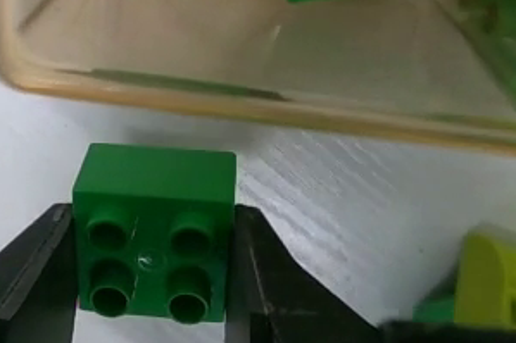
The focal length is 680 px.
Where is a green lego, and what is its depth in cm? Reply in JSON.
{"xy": [151, 207], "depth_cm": 13.4}
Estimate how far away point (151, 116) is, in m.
0.162
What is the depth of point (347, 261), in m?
0.175
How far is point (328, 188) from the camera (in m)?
0.166
